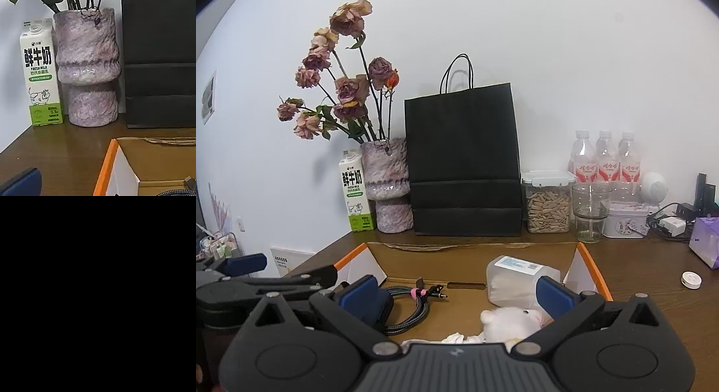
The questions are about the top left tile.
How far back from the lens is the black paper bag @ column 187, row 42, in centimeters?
50.1

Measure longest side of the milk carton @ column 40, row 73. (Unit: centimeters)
23.4

